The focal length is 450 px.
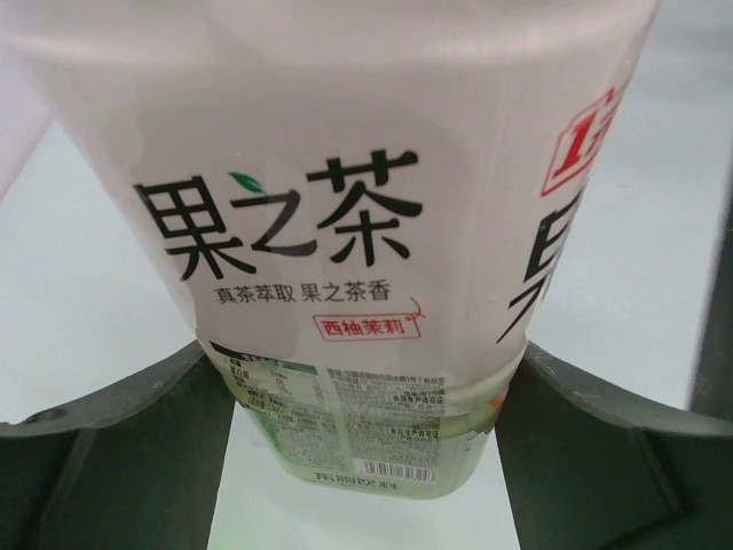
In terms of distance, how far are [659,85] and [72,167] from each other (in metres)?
0.58

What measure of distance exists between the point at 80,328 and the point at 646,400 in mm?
456

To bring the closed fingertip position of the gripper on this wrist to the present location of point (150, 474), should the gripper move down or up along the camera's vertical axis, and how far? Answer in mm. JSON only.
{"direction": "down", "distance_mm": 20}

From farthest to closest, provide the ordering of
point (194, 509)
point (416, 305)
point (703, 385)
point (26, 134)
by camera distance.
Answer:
point (26, 134)
point (703, 385)
point (194, 509)
point (416, 305)

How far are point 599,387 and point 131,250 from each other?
1.429 feet

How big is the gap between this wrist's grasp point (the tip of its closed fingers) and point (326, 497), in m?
0.18

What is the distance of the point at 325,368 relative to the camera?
0.09 metres

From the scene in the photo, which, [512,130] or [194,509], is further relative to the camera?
[194,509]

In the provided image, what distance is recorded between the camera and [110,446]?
0.07 m

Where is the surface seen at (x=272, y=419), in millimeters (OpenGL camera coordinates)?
(-25, -36, -114)

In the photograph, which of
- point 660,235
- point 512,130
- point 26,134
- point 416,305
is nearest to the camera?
point 512,130

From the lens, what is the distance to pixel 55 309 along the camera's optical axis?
1.410ft

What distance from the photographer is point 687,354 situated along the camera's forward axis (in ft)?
0.81

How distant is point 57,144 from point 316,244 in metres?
0.62

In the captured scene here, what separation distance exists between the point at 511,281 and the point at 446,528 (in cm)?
23.1

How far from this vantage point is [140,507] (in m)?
0.08

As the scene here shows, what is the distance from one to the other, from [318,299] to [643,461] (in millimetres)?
54

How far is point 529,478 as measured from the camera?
4.24 inches

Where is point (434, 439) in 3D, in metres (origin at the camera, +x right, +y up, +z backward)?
(0.016, -0.039, -0.109)

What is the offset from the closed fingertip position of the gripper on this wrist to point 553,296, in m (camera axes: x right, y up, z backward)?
(0.117, 0.007, -0.131)

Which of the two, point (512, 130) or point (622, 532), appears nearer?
point (512, 130)

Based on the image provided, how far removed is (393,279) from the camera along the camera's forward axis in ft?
0.22

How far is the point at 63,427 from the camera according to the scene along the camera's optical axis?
6.6cm

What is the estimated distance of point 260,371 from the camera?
9.5 centimetres

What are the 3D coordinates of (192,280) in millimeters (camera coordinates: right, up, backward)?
(-30, 0, -74)

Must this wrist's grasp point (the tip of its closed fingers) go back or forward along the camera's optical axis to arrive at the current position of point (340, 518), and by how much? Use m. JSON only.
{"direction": "forward", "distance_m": 0.123}

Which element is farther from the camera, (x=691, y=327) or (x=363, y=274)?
(x=691, y=327)
